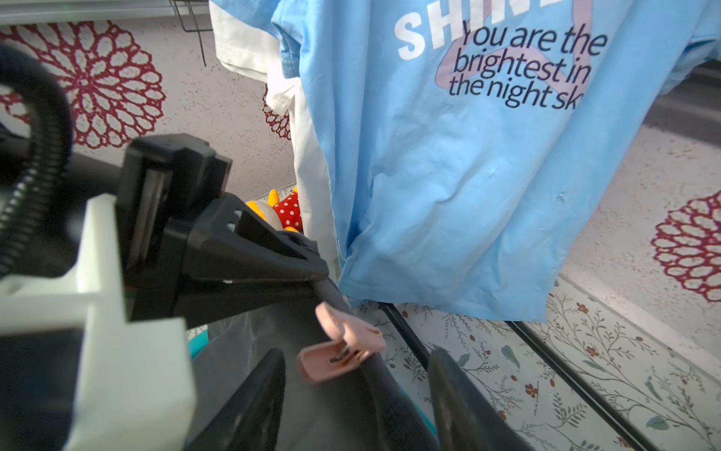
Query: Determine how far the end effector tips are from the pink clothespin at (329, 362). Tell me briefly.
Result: The pink clothespin at (329, 362) lies roughly 1.7cm from the fingertips.
